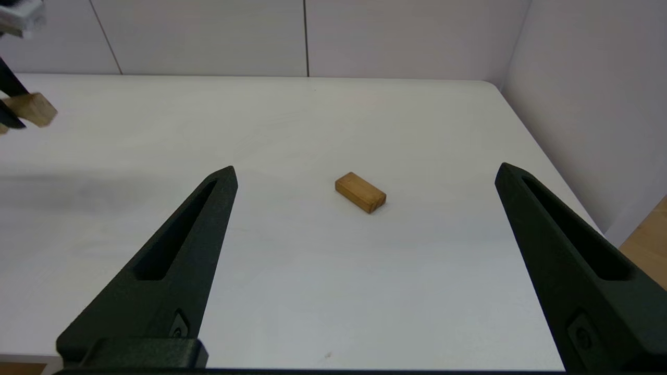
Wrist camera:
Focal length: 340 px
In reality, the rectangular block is 1.2 in wide.
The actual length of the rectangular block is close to 2.4 in.
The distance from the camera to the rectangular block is 15.6 in.
